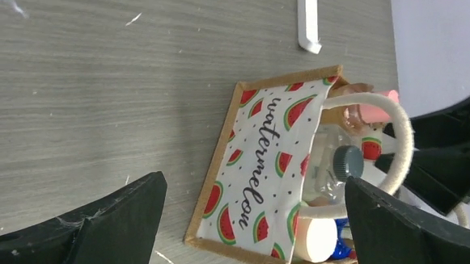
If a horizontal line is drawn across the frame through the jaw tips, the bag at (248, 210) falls below it.
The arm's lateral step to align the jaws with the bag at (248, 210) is 0.8 cm to the left.
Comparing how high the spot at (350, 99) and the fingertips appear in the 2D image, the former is higher.
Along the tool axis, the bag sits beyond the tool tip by 7.0 cm.
